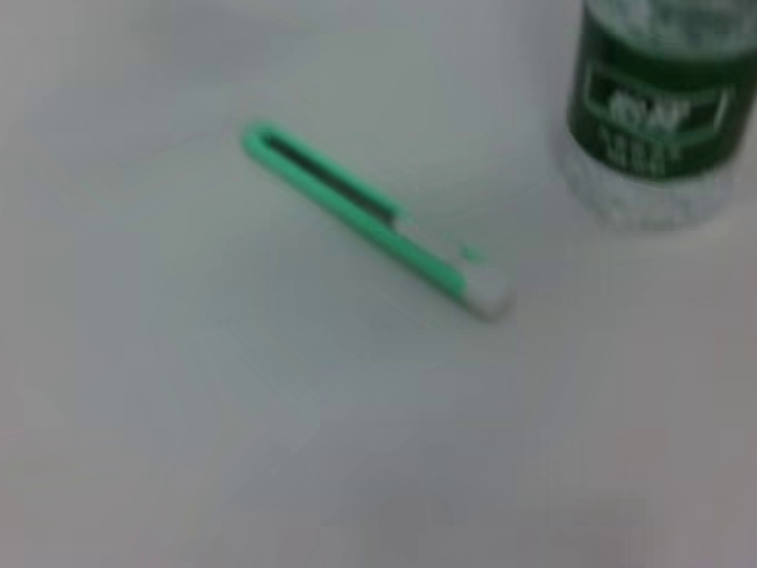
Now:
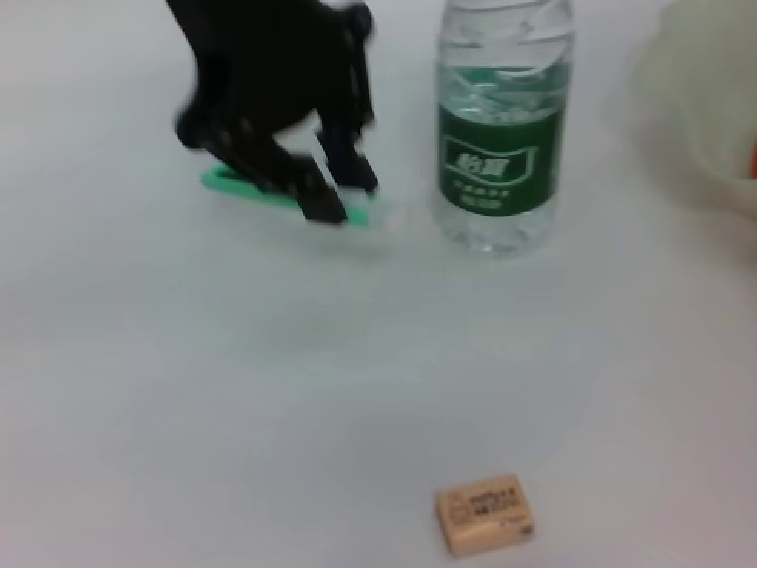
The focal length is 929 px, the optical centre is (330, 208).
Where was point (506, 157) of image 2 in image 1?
[687, 102]
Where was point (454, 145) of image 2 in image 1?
[605, 77]
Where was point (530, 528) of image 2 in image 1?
out of view
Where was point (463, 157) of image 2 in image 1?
[619, 97]
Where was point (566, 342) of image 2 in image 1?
[746, 372]
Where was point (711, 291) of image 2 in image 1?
out of view
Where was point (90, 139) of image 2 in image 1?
[96, 22]
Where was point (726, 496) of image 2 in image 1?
out of view
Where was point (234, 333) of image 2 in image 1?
[274, 322]
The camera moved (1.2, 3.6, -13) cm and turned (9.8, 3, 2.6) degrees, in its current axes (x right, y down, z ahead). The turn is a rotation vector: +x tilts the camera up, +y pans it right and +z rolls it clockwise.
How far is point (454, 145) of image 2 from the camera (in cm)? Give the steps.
Same point in image 1: (605, 77)
Lens distortion: small
With the camera's turn undone = (605, 77) rotated by (-9.8, -3, -2.6) degrees = (548, 227)
Disparity in x = 548 - 454 = 94 px
Pixels from centre = 548 - 330 = 218 px
Depth = (focal length · move right - pixels from centre · move ahead) / disparity = (929 · 1.2 - 218 · (-13)) / 94 = (1114.8 - (-2834)) / 94 = 3948.8 / 94 = 42.0 cm
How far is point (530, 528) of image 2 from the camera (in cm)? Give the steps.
Same point in image 1: out of view, so can't triangulate
Depth ≈ 34.3 cm
